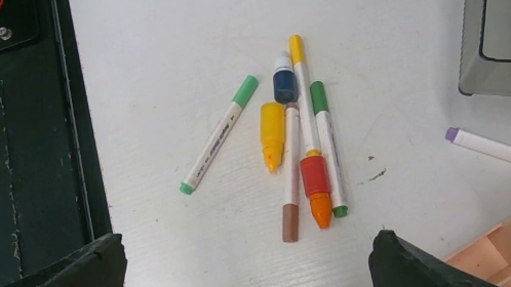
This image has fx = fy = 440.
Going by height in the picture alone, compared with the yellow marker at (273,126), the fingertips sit lower.
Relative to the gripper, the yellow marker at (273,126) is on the right.
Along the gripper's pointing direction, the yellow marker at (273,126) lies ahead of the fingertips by 201 millimeters.
